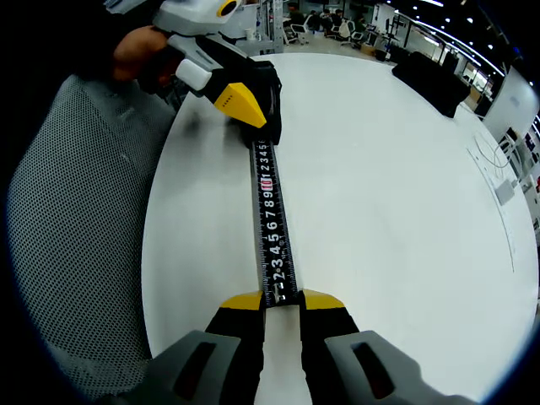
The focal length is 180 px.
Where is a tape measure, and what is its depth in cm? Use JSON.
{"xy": [280, 288], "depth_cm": 11.4}
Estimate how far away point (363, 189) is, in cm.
16.2
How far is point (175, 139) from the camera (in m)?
0.214
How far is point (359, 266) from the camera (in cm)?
13.0
